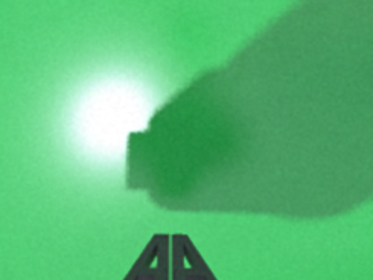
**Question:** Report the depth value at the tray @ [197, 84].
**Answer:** Around 11.8 cm.

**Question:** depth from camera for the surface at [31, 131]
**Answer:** Around 12.3 cm.

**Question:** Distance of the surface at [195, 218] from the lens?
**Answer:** Around 13.5 cm.

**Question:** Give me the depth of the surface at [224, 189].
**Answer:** Around 13.1 cm.

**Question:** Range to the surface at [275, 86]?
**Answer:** Around 11.8 cm.

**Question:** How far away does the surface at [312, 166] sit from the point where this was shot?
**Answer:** Around 12.8 cm.

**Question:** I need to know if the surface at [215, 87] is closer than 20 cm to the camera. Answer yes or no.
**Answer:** Yes.

